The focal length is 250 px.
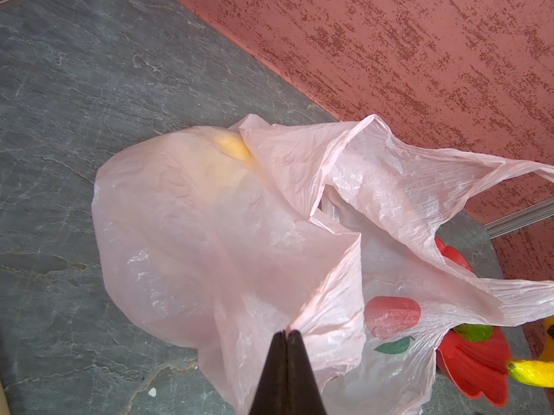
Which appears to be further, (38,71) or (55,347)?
(38,71)

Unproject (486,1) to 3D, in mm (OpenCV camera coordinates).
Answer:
(361, -331, 405)

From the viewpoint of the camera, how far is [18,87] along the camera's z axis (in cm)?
27.8

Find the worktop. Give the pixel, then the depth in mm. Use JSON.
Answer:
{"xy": [33, 100], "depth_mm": 280}

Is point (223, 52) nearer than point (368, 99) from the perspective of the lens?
Yes

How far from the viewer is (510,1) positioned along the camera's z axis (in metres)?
0.399

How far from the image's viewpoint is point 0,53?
0.286 m

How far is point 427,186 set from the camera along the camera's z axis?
0.229m

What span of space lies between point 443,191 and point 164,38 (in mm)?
477

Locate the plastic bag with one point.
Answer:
[196,234]

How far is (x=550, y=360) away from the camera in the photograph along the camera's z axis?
1.003 ft

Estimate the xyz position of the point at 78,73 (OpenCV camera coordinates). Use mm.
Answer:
(-251, -159, 321)

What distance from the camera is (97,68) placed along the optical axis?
1.107 ft

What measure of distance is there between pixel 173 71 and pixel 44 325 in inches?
13.92

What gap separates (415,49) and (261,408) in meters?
0.610

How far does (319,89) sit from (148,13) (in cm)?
36.4

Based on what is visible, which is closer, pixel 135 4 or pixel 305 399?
pixel 305 399

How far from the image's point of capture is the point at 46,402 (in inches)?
7.51

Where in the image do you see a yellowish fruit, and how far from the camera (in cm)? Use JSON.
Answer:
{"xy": [233, 148], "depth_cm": 27.8}

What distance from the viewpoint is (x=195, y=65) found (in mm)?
435
